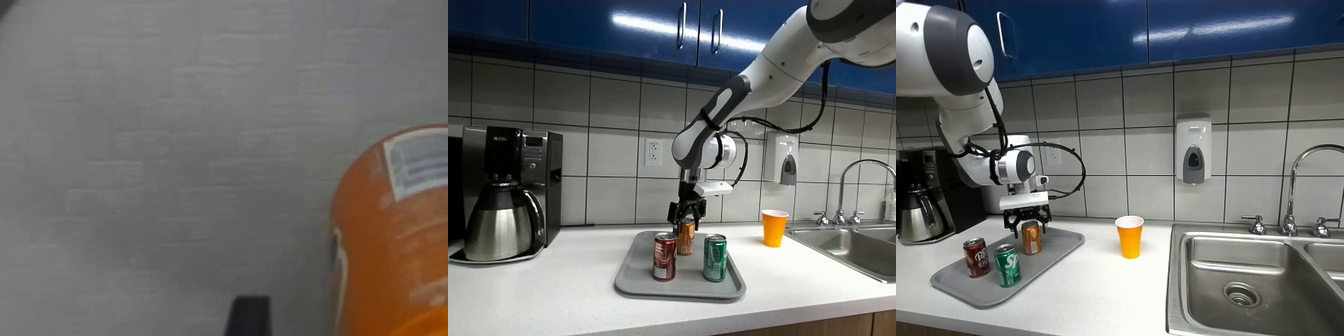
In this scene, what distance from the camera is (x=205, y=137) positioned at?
213mm

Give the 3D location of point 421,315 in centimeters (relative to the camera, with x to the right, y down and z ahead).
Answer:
(3.3, 2.4, 12.6)

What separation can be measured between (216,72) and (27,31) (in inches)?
1.88

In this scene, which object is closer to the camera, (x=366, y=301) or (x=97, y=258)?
(x=366, y=301)

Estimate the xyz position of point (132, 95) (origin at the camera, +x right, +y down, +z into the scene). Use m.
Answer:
(-0.023, -0.019, 0.211)

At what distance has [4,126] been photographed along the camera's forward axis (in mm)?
217

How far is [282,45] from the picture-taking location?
20.2 cm

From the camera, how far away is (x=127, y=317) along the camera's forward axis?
234 mm

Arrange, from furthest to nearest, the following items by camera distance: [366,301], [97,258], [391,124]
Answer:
[97,258], [391,124], [366,301]

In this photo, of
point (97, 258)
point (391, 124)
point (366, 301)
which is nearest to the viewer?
point (366, 301)

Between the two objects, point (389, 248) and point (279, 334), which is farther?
point (279, 334)

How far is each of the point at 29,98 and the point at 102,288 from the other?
57 mm

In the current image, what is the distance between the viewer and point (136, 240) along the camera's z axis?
0.225 meters

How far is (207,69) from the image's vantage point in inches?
8.12

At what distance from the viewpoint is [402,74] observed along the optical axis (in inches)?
7.90

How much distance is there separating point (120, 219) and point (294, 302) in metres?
0.055

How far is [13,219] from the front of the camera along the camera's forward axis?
227mm

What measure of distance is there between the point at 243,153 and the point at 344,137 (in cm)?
2.7

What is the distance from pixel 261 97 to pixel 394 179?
0.156ft

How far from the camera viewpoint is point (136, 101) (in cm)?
21.1

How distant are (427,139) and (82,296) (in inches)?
4.34

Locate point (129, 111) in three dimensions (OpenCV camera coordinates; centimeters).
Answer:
(-2.4, -1.4, 21.2)

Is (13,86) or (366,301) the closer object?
(366,301)
